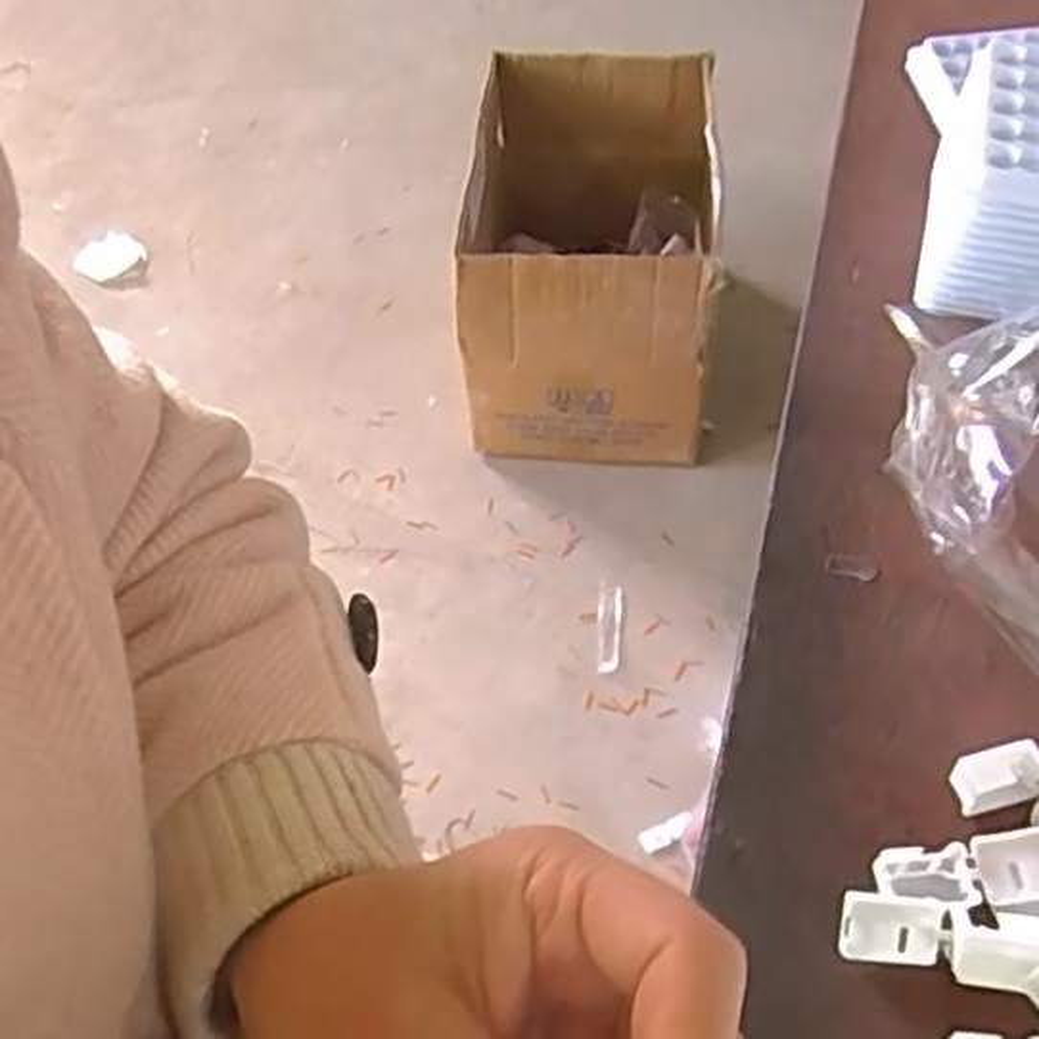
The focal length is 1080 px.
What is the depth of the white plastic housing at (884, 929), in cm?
31.1
